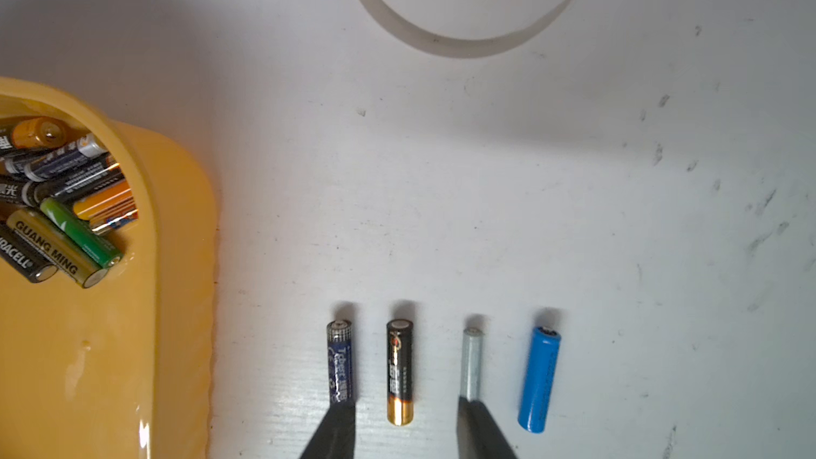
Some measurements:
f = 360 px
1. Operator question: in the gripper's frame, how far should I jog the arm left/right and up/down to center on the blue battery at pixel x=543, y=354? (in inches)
Right: 2.8 in / down: 2.1 in
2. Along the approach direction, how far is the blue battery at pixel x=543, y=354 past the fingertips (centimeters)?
~7.2 cm
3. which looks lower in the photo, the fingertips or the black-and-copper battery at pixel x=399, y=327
The fingertips
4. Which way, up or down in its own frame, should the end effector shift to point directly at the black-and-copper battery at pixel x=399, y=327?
Down
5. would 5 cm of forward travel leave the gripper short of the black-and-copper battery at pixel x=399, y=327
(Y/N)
Y
